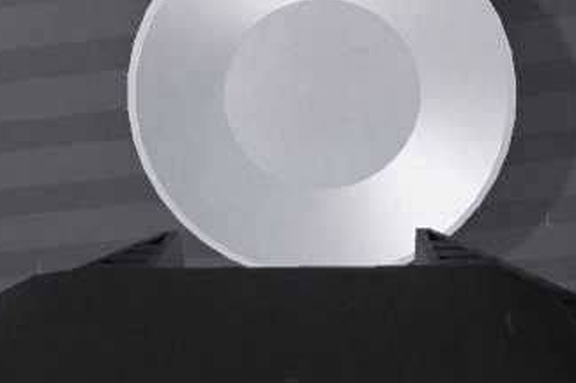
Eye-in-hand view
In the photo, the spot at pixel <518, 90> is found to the right of the gripper.
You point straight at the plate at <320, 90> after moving 0 centimetres right and 1 centimetre up.
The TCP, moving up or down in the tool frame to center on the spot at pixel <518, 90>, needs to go 1 centimetre up.
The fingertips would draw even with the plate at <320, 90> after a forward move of 10 centimetres.
